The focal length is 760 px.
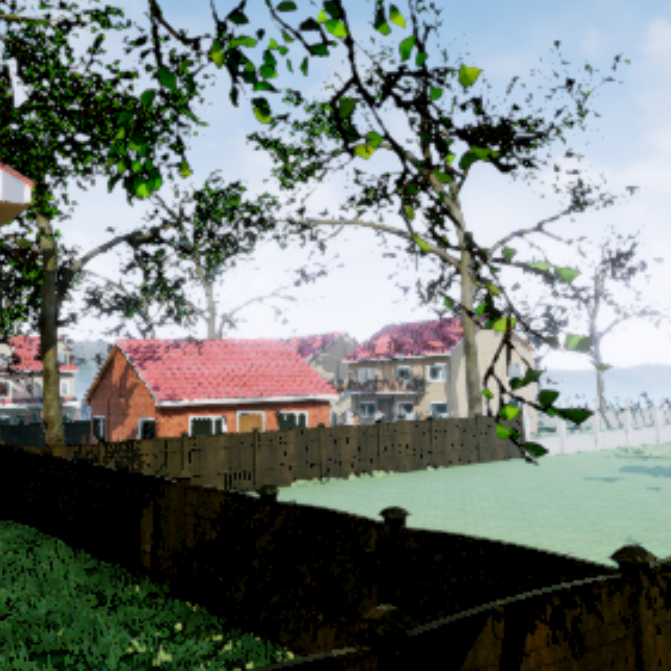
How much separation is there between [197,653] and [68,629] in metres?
2.55

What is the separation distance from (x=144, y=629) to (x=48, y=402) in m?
22.9

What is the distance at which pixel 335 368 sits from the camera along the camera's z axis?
259 ft

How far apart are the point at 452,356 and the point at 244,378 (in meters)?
24.7

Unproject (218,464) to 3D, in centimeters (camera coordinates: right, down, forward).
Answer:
(-473, 514, 3071)

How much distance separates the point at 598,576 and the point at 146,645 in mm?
7399

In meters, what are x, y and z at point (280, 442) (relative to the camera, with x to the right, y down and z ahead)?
(-2.37, 4.52, 32.52)

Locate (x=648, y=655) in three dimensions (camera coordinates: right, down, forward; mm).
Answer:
(2836, 2904, 7169)

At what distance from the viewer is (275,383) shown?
40.8 m

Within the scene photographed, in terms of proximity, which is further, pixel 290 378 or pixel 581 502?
pixel 290 378

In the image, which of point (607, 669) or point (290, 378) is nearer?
point (607, 669)

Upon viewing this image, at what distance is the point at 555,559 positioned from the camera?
7995mm

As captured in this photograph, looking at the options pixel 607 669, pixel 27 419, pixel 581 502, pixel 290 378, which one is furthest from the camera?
pixel 27 419

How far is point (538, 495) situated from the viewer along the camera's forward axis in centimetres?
2813

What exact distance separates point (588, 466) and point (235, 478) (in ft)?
57.2

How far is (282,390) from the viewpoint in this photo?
40266mm

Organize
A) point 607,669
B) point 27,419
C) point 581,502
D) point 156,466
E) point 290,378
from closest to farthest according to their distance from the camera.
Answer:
point 607,669 < point 581,502 < point 156,466 < point 290,378 < point 27,419

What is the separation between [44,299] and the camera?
33.9m

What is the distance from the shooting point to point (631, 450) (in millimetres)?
45192

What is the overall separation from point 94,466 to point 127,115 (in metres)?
16.4

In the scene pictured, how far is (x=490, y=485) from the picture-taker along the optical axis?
31015 mm

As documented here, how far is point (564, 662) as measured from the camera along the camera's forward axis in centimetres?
661
